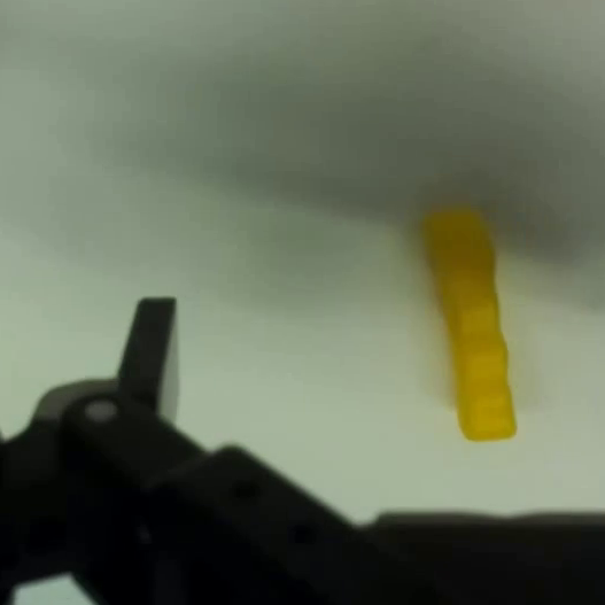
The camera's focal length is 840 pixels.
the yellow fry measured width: 11 mm
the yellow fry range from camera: 174 mm
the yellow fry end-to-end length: 52 mm
